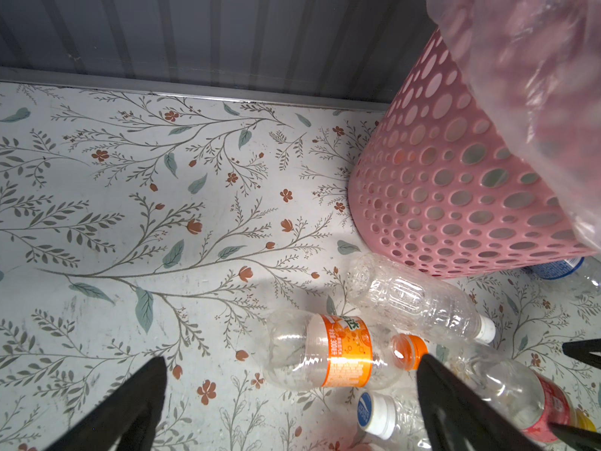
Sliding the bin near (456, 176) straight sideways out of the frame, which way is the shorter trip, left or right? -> Right
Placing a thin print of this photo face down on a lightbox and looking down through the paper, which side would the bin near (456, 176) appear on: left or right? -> Left
